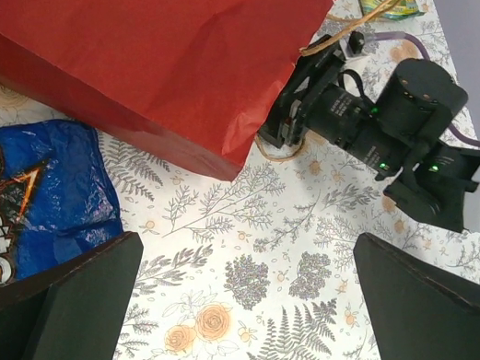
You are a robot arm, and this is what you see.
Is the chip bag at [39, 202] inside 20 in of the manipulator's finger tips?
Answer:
Yes
